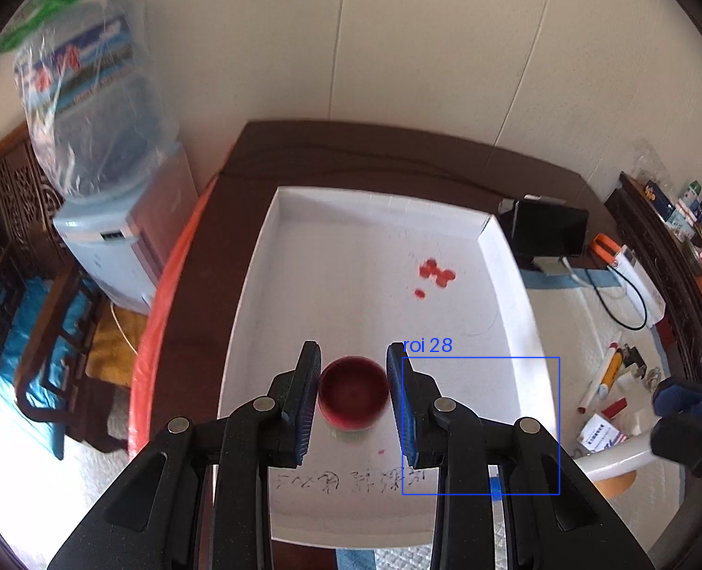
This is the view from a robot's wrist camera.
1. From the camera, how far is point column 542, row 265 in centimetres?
about 30.5 cm
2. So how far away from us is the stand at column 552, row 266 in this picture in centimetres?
about 30.7 cm
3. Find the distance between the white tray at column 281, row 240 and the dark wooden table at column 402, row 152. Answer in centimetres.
about 27.1 cm
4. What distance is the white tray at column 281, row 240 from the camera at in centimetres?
about 29.2 cm
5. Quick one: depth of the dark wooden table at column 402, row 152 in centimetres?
about 43.0 cm
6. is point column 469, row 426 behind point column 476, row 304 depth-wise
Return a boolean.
false
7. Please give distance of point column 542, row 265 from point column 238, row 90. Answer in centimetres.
about 60.3 cm
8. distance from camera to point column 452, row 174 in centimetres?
about 41.2 cm
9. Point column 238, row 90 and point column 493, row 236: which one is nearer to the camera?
point column 493, row 236
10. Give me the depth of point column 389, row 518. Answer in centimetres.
about 15.6 cm
